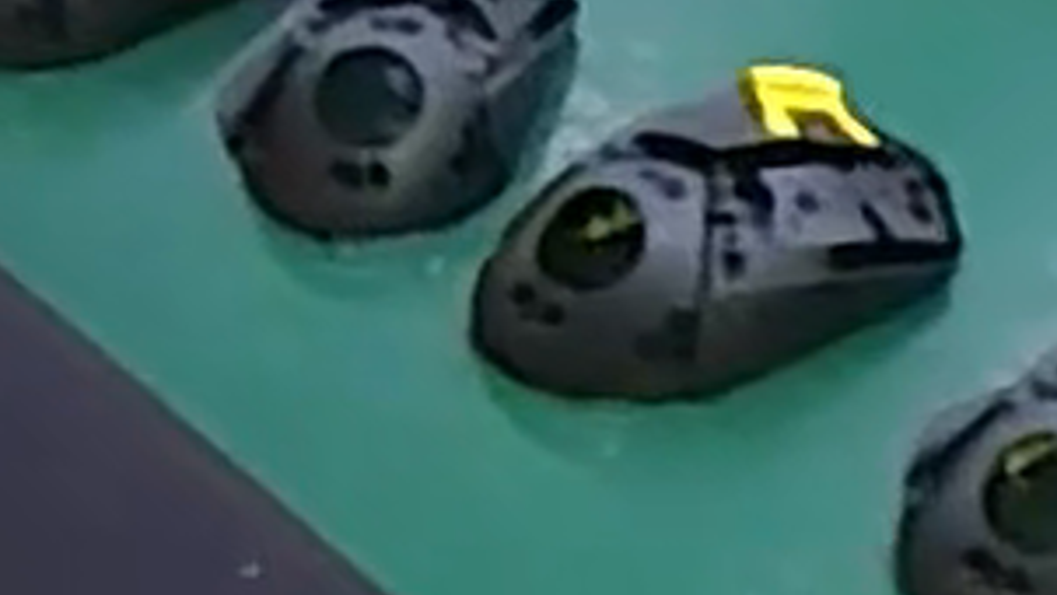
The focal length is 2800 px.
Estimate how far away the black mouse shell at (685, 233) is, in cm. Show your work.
Endpoints: (479, 356), (916, 147)
True size ≈ 11.0 cm
Size in the image = √((916 − 479)² + (356 − 147)²) = 484 px
Distance = focal length × true size / size in the image = 2800 × 11.0 / 484 = 63.6 cm
